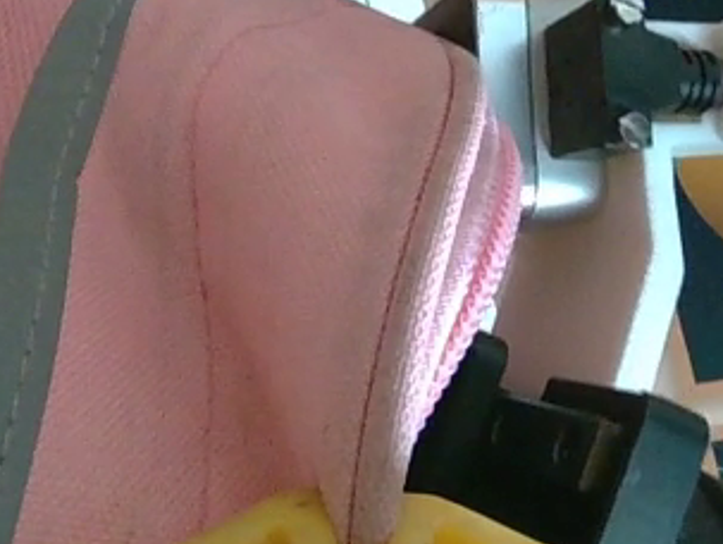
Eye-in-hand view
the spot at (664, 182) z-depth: 0.152 metres.
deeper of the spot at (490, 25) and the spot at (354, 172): The spot at (490, 25).
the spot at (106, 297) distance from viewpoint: 0.121 metres.
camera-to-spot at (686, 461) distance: 0.117 metres.
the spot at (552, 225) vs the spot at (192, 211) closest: The spot at (192, 211).
